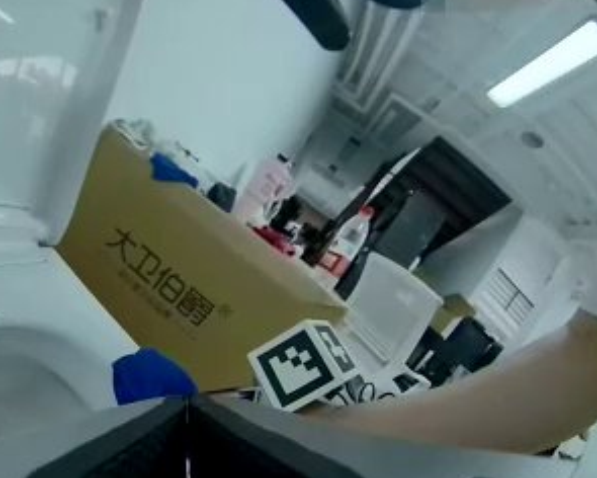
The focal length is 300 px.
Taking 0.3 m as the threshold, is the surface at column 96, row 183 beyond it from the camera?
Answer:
Yes.
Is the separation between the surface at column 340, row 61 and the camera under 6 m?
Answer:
Yes.
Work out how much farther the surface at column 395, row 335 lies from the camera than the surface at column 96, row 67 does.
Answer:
1.08 m.
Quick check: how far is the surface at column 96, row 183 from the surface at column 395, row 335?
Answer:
1.36 m.
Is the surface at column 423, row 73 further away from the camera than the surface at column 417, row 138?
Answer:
No.
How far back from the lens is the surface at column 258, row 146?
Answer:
2.34 m.
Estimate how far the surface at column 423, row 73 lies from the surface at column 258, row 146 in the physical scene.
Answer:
2.02 m.
